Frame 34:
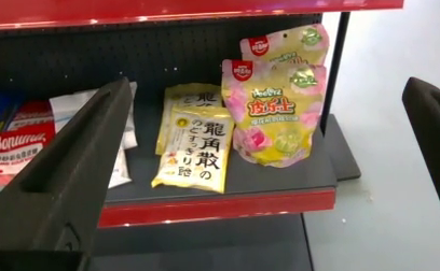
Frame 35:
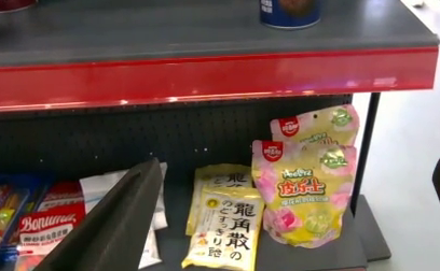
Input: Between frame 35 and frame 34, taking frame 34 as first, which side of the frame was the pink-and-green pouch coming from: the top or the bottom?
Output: The top
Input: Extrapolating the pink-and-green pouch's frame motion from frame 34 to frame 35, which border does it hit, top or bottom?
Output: Bottom
